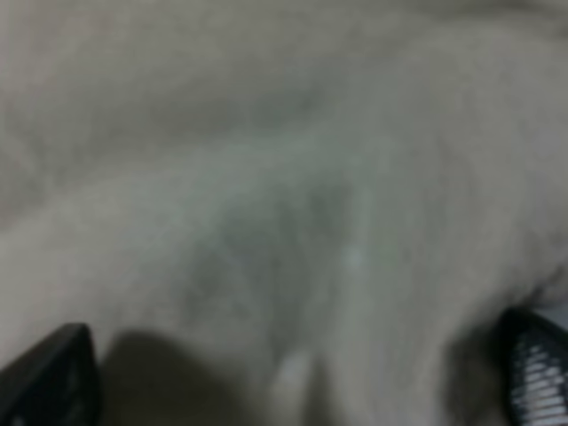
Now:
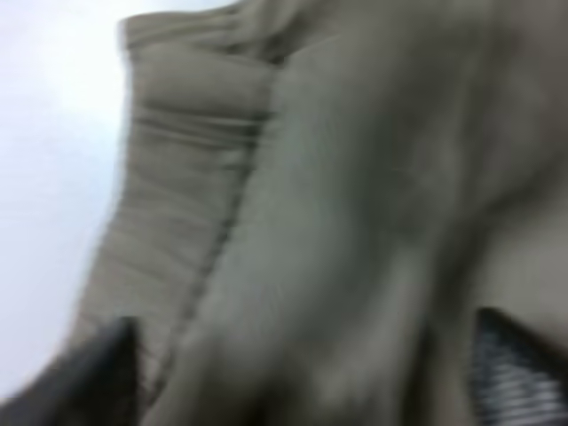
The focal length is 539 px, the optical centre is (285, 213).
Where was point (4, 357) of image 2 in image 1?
out of view
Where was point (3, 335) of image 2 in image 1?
out of view
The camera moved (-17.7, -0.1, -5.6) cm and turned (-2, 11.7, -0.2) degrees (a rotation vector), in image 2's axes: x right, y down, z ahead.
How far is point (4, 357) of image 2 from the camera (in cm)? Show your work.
Match in image 1: out of view, so can't triangulate
Depth by eye ≈ 22.3 cm
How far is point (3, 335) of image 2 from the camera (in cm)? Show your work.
Match in image 1: out of view, so can't triangulate
Depth by eye ≈ 22.2 cm
